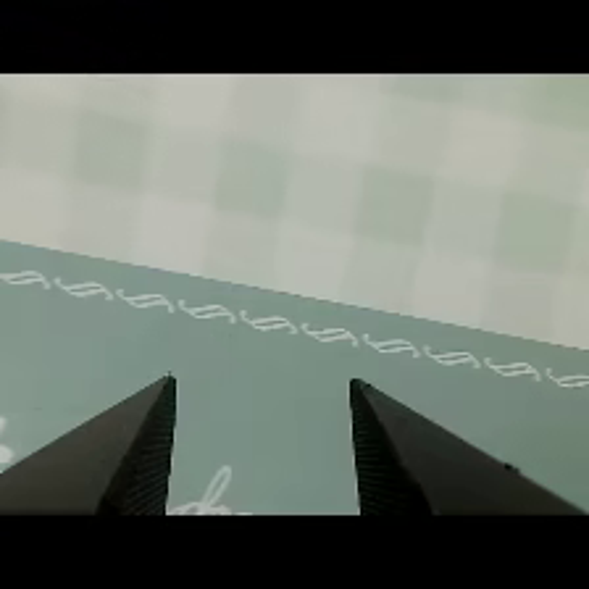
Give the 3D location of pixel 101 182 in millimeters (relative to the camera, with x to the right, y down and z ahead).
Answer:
(-95, -67, 346)

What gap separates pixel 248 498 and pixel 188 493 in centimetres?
3.5

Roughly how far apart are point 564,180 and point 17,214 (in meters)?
0.303

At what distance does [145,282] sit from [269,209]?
0.261 ft

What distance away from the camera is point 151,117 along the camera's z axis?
34.3cm

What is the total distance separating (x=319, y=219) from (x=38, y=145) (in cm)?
15.9

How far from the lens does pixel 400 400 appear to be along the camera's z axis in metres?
0.358

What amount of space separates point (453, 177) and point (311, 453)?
0.174 m

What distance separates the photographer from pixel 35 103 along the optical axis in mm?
342

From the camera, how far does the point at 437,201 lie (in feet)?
1.148

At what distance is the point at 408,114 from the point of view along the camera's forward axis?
0.346m

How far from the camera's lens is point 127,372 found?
1.160 feet

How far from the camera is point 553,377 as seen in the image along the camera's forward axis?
14.13 inches

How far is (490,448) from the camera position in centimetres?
36.1

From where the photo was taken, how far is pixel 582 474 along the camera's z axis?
14.26 inches

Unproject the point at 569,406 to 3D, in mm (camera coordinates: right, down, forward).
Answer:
(168, 58, 360)

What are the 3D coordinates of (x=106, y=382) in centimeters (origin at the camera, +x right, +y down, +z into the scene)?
(-9.4, 4.4, 35.4)

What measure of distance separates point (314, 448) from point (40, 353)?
0.532ft
